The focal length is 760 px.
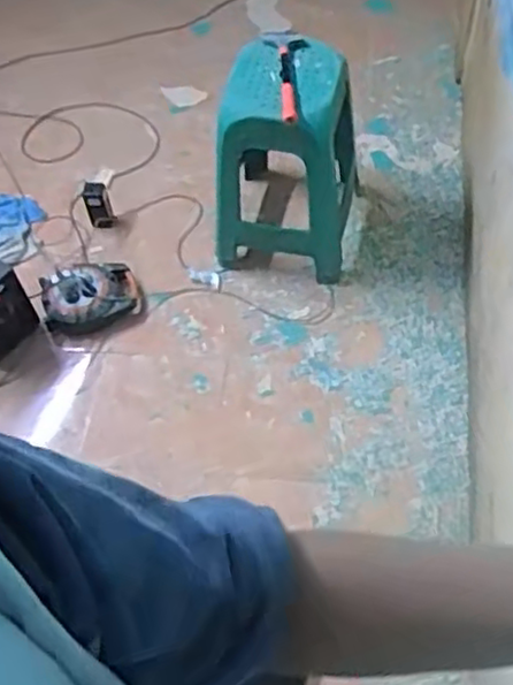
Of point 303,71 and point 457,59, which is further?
point 457,59

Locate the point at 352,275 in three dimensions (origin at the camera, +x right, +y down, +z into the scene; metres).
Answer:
(0.262, -0.182, 2.009)

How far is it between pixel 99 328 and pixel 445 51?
1.467m

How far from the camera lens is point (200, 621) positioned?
346 millimetres

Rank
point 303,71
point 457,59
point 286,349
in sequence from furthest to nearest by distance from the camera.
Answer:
point 457,59 > point 286,349 > point 303,71

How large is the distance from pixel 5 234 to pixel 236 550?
1.833 m

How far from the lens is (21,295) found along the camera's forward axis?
1.846m

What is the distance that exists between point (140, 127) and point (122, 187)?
0.240 m

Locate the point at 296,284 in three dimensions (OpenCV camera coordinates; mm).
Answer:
(110, -155, 1996)

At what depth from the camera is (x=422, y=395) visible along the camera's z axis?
1788mm

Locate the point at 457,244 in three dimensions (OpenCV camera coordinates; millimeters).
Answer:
(562, -275, 2045)

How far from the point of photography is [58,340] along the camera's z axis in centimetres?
186.0

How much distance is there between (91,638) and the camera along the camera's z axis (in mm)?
318

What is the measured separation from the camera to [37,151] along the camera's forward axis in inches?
90.66

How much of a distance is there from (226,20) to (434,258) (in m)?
1.163

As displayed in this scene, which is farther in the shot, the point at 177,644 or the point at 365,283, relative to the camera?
the point at 365,283

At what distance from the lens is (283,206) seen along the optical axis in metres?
2.153

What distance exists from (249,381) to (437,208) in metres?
0.761

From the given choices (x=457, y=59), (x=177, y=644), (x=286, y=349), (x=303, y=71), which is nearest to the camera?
(x=177, y=644)

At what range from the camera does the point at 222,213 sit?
1.898 m

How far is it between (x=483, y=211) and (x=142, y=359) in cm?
89.1

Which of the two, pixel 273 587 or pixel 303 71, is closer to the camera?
pixel 273 587

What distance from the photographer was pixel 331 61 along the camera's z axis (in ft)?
5.453
